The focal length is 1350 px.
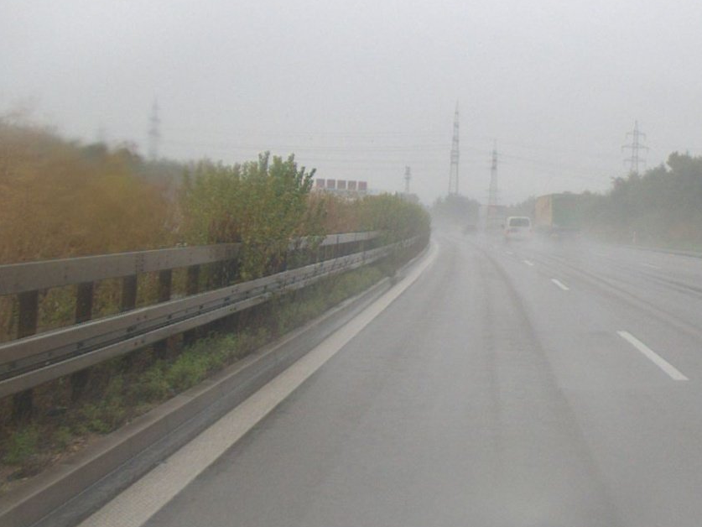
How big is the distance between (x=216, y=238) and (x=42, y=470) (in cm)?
833

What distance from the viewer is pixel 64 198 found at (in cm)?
961

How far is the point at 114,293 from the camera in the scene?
12629 millimetres

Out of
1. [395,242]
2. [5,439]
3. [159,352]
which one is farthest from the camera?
[395,242]

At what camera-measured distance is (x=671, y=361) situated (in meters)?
14.8

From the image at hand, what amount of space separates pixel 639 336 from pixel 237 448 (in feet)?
32.4

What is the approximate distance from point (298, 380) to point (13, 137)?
483 centimetres

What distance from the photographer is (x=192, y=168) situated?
16.6 metres

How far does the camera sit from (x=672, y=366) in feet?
47.3

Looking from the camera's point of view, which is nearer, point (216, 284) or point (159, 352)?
point (159, 352)

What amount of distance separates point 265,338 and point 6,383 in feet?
24.5

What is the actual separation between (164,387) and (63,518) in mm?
3801

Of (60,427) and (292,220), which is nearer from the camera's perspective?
(60,427)

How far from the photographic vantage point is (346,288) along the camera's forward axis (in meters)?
24.9

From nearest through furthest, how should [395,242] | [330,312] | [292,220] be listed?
[292,220] → [330,312] → [395,242]

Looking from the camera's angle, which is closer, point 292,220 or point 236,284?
point 236,284

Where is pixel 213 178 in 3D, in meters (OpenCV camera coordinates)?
(-1.65, -0.99, 16.84)

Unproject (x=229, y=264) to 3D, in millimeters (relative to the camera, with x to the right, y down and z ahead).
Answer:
(-1448, 12, 16747)

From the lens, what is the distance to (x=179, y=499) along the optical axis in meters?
7.76

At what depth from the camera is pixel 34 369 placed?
8713 mm

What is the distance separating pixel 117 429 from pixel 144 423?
26 centimetres

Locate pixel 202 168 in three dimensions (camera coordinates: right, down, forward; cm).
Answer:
(-174, -109, 1646)

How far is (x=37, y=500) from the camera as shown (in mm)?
7065
